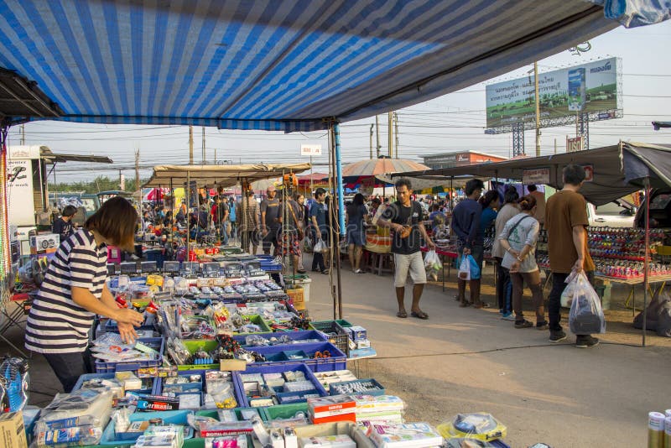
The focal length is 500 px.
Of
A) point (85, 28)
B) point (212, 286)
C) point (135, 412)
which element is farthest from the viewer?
point (212, 286)

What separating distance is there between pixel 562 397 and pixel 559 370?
784 millimetres

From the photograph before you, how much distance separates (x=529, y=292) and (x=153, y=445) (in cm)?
908

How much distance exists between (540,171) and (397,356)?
5.24 meters

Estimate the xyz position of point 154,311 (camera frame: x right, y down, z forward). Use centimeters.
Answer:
(-177, 86, 491)

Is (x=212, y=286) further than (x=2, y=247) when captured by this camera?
Yes

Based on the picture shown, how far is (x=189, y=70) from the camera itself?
14.0 ft

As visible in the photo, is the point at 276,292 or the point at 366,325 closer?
the point at 276,292

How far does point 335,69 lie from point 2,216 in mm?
3887

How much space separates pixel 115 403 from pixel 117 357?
66cm

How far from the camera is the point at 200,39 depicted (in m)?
3.55

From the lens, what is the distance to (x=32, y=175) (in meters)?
13.9

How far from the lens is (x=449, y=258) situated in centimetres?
1165

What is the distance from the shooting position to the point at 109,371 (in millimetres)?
3488

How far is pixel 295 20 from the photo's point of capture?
3.26m

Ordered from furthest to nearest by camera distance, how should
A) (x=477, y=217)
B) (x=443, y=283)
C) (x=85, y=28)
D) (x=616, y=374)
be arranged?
(x=443, y=283) > (x=477, y=217) > (x=616, y=374) > (x=85, y=28)

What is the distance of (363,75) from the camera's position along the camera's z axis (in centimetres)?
439

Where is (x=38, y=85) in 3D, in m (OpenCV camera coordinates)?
(-2.67, -1.25, 4.50)

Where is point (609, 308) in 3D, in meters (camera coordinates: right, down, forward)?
(4.68, 1.44, 8.55)

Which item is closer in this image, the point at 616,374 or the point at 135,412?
the point at 135,412

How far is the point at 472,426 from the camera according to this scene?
8.25 feet

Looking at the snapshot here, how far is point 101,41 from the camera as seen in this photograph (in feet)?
11.7

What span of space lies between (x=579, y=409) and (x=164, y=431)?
3.76 m
